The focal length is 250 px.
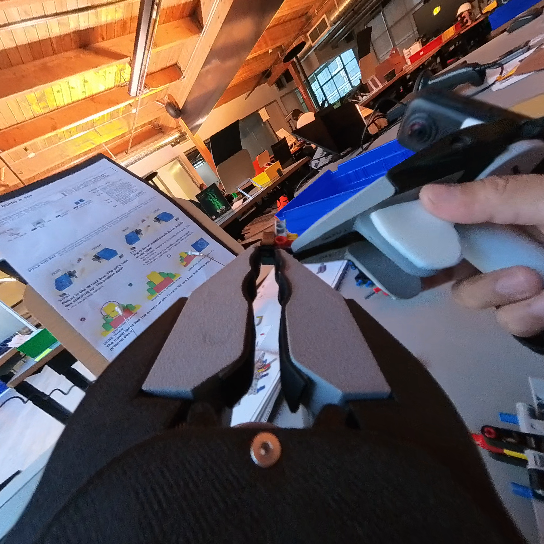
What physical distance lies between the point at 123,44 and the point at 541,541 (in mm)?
5747

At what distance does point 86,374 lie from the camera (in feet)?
5.82

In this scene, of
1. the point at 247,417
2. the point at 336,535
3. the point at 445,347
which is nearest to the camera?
the point at 336,535

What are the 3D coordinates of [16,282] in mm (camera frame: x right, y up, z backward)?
(-4034, -172, -3907)

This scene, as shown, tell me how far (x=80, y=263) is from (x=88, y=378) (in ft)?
5.92

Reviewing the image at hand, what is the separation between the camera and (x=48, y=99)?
392.3 centimetres

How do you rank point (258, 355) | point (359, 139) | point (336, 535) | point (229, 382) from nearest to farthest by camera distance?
point (336, 535) < point (229, 382) < point (258, 355) < point (359, 139)

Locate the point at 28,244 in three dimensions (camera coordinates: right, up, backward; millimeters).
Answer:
(-432, 49, -441)

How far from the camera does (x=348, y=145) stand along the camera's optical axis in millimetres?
835

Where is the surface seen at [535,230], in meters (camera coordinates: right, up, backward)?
(0.138, 0.022, -0.134)

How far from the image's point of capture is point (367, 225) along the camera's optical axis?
14.2 centimetres

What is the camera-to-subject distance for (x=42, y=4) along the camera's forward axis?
2.71 metres

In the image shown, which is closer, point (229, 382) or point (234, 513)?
point (234, 513)

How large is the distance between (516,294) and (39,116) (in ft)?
20.27

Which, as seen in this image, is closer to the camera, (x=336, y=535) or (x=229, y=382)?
(x=336, y=535)

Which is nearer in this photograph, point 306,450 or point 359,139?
point 306,450

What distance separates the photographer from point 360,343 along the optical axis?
77 millimetres

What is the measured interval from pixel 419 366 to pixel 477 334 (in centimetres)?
19.0

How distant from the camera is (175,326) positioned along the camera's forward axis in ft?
0.27

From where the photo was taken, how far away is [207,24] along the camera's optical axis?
440.3 centimetres

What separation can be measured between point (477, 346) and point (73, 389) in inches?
123.64

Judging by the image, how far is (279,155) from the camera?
14.949ft

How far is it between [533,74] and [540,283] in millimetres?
579
